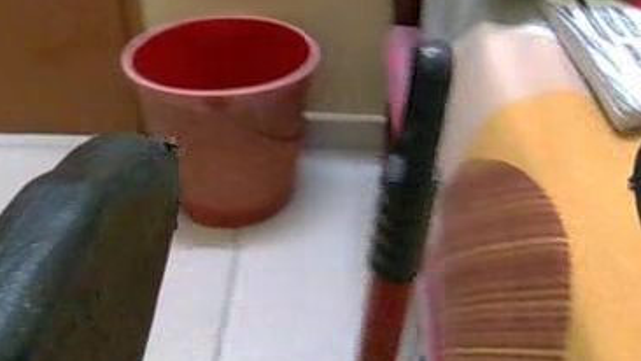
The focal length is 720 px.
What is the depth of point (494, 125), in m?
0.590
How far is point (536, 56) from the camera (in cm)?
61.2
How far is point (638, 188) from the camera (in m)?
0.101
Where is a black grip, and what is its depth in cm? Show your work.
Position in the image: (408, 167)
Opposite edges: (387, 157), (434, 164)
Size in the image = sqrt((434 - 387)^2 + (164 - 157)^2) = 48 px
True size ≈ 1.7 cm
Distance from the camera = focal length * true size / size in the image = 720 * 1.7 / 48 = 25.5 cm
